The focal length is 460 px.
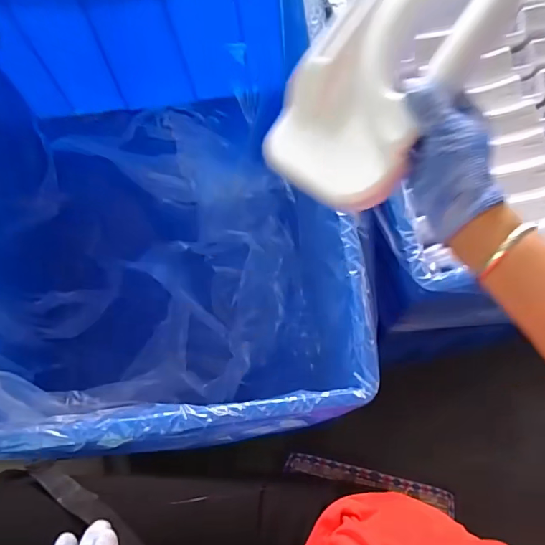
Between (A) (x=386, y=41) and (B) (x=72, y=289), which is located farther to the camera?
(B) (x=72, y=289)

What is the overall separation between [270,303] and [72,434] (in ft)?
1.583

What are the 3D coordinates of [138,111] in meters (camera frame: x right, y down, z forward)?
(-0.271, -0.304, 1.072)

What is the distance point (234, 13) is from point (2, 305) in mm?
614

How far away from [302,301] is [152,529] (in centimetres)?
52.7

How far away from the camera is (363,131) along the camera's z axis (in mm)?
416

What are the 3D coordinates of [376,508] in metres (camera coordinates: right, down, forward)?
(0.104, 0.238, 0.417)

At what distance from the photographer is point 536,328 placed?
1.082 feet

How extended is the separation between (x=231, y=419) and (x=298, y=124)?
0.921ft

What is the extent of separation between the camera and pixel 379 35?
420mm

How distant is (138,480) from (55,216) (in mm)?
677

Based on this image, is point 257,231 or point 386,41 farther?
point 257,231

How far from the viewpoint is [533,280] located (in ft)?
1.075

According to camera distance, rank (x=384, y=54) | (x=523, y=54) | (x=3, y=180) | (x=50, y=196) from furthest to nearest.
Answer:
(x=50, y=196)
(x=3, y=180)
(x=523, y=54)
(x=384, y=54)

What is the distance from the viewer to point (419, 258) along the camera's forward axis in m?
0.516

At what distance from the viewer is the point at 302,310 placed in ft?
2.878

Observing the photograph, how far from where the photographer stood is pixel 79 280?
93.1 cm

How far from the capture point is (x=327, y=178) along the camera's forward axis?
0.425 meters

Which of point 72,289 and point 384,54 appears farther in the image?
point 72,289

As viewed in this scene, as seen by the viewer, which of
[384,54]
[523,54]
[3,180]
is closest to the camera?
[384,54]

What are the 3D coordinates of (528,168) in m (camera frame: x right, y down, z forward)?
(0.302, -0.111, 0.573)

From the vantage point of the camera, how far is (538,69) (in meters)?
0.648

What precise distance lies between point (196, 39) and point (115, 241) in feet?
1.312
